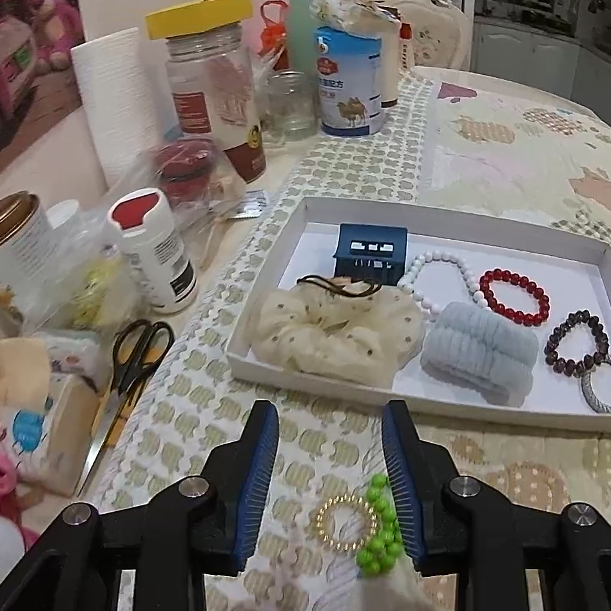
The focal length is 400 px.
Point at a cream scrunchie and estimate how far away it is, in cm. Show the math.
Pixel: (332, 332)
Opposite edges: (251, 312), (421, 344)
Span in pixels = sqrt((421 - 251)**2 + (344 - 312)**2) = 173 px
Actual span ~ 13.2 cm
Distance from the camera = focal length * actual span / span in pixels = 400 * 13.2 / 173 = 30.5 cm
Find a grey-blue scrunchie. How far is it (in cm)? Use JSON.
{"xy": [479, 358], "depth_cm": 25.9}
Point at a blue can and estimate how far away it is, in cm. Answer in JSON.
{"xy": [350, 81], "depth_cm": 50.6}
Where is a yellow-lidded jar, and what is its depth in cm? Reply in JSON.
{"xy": [213, 84], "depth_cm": 38.8}
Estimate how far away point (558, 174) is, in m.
0.496
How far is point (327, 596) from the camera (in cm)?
19.1
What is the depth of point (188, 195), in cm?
39.2
